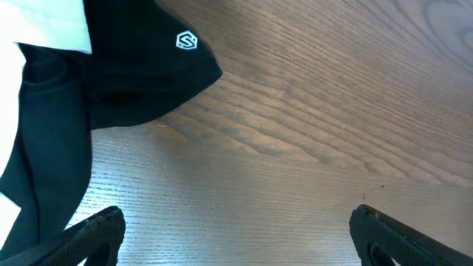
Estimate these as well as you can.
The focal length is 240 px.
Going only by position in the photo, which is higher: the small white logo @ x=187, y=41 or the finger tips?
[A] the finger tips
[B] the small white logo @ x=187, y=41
B
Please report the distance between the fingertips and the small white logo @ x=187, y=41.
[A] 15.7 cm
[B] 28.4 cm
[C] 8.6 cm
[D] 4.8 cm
A
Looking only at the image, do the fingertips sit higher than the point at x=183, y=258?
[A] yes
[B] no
A
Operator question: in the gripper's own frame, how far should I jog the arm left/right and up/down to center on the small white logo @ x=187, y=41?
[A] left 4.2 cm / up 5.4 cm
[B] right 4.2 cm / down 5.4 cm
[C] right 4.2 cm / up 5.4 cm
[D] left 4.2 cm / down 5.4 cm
A
